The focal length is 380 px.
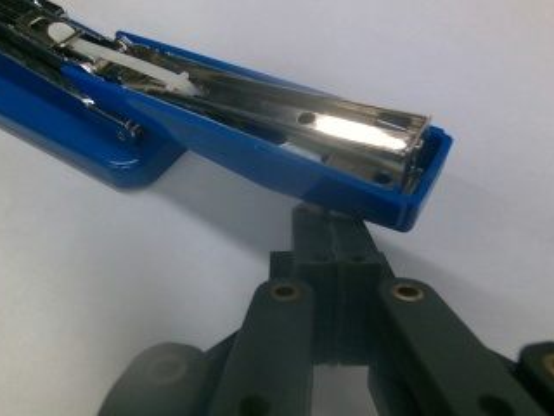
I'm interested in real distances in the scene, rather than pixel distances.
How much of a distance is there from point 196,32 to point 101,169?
0.09 meters

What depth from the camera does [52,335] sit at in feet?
0.34

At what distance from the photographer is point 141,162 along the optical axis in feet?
0.41

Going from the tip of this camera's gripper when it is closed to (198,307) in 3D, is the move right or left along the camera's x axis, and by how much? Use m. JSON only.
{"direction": "left", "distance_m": 0.035}

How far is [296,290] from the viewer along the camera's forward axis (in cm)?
6.8

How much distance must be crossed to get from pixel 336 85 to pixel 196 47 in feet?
0.22

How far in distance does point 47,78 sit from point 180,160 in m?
0.05

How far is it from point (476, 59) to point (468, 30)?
0.02 metres

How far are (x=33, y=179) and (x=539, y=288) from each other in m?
0.17

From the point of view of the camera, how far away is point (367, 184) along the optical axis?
0.08m

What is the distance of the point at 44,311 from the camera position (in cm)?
10.8

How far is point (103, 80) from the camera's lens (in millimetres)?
115

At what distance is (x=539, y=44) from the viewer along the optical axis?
0.590ft

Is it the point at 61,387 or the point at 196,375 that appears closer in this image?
the point at 196,375

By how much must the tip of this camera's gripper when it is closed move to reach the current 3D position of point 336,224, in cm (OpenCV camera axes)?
(0.2, -0.2, -2.1)

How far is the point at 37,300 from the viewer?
0.359 ft

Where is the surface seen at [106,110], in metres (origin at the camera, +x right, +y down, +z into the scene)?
(-0.055, -0.032, 0.124)

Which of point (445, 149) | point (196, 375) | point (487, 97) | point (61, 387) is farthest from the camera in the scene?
point (487, 97)

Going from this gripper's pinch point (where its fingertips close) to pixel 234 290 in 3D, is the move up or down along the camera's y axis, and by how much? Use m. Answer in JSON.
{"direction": "down", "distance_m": 0.018}

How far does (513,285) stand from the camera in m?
0.11

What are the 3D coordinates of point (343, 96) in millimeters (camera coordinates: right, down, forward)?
(28, -47, 158)

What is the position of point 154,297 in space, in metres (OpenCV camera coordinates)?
(-0.035, 0.026, 0.110)

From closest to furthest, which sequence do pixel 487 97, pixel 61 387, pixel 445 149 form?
pixel 445 149 → pixel 61 387 → pixel 487 97

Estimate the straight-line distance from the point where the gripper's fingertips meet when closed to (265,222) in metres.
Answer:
0.02

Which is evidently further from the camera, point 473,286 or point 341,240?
point 473,286

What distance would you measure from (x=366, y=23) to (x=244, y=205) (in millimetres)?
124
